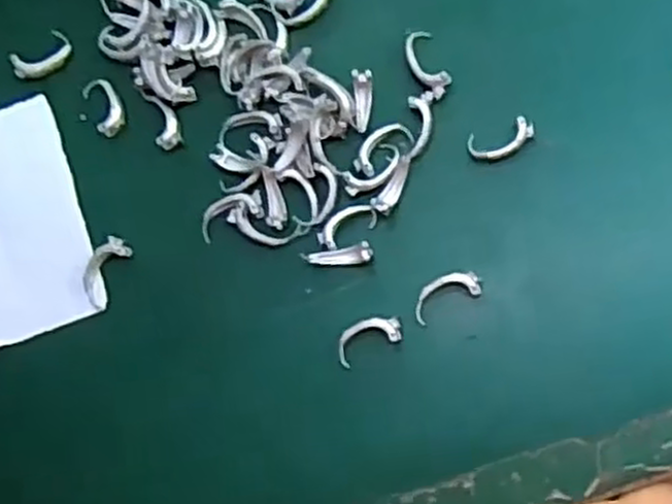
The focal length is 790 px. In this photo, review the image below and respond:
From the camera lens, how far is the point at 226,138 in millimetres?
269

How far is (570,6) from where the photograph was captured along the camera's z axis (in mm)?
251

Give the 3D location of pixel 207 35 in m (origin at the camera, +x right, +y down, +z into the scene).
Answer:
(-0.041, -0.071, 0.273)

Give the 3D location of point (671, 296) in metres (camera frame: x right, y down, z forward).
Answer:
(0.106, 0.014, 0.238)

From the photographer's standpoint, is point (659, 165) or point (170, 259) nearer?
point (659, 165)

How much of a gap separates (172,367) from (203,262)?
36mm

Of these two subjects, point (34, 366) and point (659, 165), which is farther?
point (34, 366)

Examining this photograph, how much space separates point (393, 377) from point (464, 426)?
27mm

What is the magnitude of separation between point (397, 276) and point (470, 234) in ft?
0.089

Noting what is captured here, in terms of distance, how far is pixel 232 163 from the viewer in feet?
0.875

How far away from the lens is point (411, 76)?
0.260 m

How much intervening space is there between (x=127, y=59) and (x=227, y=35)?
0.034 meters

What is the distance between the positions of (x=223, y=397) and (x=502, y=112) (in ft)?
0.419

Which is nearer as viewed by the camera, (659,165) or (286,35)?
(659,165)

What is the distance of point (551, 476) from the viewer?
0.758 feet

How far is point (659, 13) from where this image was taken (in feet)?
0.802

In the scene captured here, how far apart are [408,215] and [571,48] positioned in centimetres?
7.5

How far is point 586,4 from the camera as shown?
250 millimetres

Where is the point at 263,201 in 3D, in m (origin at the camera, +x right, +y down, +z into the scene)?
(-0.023, -0.016, 0.262)

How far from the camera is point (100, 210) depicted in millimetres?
278

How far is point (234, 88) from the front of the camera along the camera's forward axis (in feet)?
0.882
